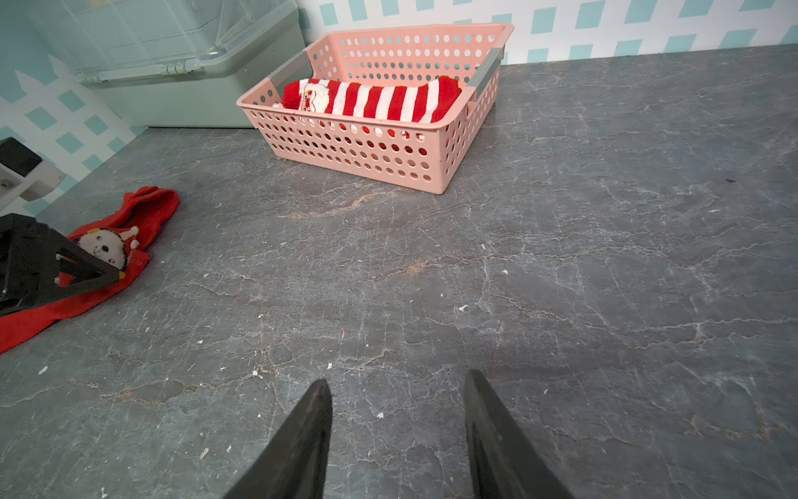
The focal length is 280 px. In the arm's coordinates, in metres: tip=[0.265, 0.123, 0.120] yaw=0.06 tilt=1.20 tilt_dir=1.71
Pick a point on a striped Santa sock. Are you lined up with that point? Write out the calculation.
Striped Santa sock: pixel (419, 104)
Spot straight below the gripper: (429, 451)
Gap right in the image ~ 0.019 m (measured parallel to the ground, though from here the point appears left of the landing spot)
Gap up in the image ~ 0.320 m
Image right, in the arm's axes = (cos(yaw), sin(yaw)) = (cos(0.06), sin(0.06)) = (0.998, 0.060)
Image up, in the arm's axes = (-sin(yaw), cos(yaw)) = (-0.060, 0.998)
Move = gap right * image right + gap up * image up = 0.019 * (0.998, 0.060) + 0.320 * (-0.060, 0.998) = (0.000, 0.321) m
Goal = tip + move = (0.265, 0.123) + (0.000, 0.321) = (0.265, 0.444) m
Length of the move = sqrt(0.000**2 + 0.321**2) = 0.321 m
Lined up (within 0.02 m)? 0.321 >= 0.02, so no
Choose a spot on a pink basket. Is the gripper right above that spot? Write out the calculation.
Pink basket: pixel (408, 154)
Spot straight below the gripper: (429, 451)
Gap right in the image ~ 0.003 m
Gap up in the image ~ 0.219 m
Image right, in the arm's axes = (cos(yaw), sin(yaw)) = (cos(0.06), sin(0.06)) = (0.998, 0.060)
Image up, in the arm's axes = (-sin(yaw), cos(yaw)) = (-0.060, 0.998)
Move = gap right * image right + gap up * image up = 0.003 * (0.998, 0.060) + 0.219 * (-0.060, 0.998) = (-0.010, 0.219) m
Goal = tip + move = (0.265, 0.123) + (-0.010, 0.219) = (0.255, 0.342) m
Length of the move = sqrt((-0.010)**2 + 0.219**2) = 0.219 m
Lined up (within 0.02 m)? 0.219 >= 0.02, so no
